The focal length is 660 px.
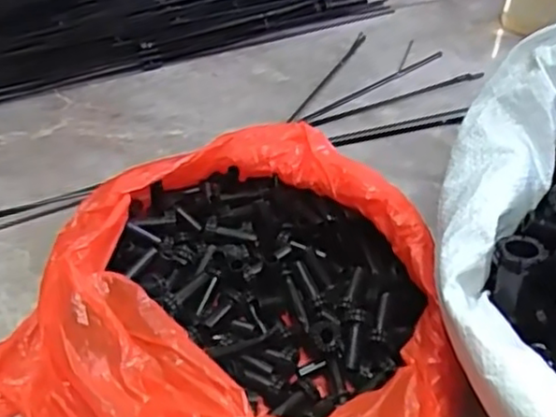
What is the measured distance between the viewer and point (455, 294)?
34.1 centimetres

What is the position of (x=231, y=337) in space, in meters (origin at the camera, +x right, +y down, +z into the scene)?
(-0.030, 0.082, 0.427)

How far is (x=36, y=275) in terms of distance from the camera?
483 mm

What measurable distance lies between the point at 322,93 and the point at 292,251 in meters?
0.261

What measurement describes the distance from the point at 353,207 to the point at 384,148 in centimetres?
15.6

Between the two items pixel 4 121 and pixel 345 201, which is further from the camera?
pixel 4 121

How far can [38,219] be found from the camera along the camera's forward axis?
20.78 inches

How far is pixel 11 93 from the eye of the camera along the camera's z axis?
66.1 centimetres

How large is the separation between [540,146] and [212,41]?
44.8 centimetres

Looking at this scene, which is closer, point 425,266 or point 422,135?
point 425,266

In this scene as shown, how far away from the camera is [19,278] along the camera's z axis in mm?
480

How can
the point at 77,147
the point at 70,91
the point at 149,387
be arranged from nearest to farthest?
the point at 149,387 < the point at 77,147 < the point at 70,91

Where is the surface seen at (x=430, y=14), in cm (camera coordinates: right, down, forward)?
(18.7, -24.0, 82.7)

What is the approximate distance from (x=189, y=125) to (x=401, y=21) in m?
0.330

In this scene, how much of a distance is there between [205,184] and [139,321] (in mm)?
178

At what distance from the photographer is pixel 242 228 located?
501mm

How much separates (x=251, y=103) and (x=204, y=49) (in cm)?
12.1

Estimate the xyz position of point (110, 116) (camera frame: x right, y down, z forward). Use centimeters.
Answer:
(-16.6, -9.2, 64.7)

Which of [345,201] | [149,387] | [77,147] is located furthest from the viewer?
[77,147]

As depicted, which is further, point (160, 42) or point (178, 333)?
point (160, 42)

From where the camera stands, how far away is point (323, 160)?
1.643 feet

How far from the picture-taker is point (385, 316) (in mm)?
429

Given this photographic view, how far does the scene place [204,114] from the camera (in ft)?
2.107
